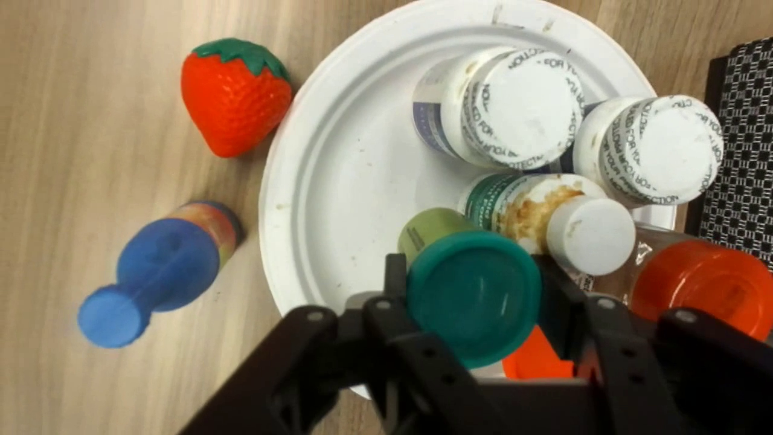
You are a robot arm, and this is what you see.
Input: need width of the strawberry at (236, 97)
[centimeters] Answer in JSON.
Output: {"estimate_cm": 4.4}
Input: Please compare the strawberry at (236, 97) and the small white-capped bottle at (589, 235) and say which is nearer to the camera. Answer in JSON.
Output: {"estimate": "small white-capped bottle"}
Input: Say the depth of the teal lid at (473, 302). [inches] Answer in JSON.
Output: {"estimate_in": 6.2}
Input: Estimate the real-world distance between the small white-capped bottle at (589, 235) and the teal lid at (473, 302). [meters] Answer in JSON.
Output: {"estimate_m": 0.045}
